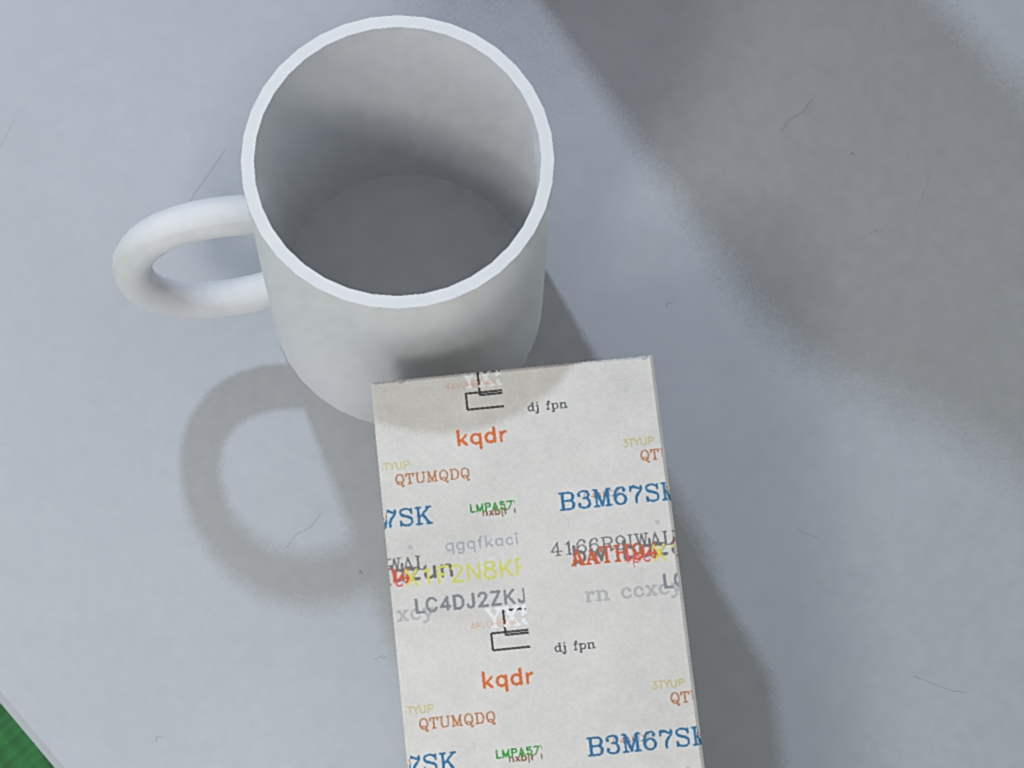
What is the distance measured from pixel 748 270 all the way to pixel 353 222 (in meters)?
0.109

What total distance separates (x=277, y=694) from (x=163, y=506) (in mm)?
60

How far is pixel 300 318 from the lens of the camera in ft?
2.222

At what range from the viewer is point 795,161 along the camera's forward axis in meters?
0.762

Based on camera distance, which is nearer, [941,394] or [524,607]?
[524,607]

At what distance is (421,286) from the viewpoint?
2.446ft

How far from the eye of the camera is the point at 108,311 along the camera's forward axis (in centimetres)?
74.6

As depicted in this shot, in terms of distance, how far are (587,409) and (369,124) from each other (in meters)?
0.108

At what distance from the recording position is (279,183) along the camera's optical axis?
70.0 centimetres

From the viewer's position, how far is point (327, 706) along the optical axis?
2.352ft

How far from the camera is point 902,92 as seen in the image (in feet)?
2.520

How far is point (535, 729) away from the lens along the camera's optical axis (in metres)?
0.638

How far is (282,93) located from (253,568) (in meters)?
0.137

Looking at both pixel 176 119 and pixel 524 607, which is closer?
pixel 524 607

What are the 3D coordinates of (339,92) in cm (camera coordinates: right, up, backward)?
(-4.3, 7.3, -68.8)

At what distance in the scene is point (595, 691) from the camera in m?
0.641

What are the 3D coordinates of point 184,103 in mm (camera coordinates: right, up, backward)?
(-91, 78, -764)

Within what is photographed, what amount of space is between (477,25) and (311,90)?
0.108 m

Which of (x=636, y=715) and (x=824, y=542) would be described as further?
(x=824, y=542)

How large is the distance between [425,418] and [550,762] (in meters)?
0.088

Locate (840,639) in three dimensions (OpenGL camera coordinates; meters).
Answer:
(0.087, -0.067, -0.724)
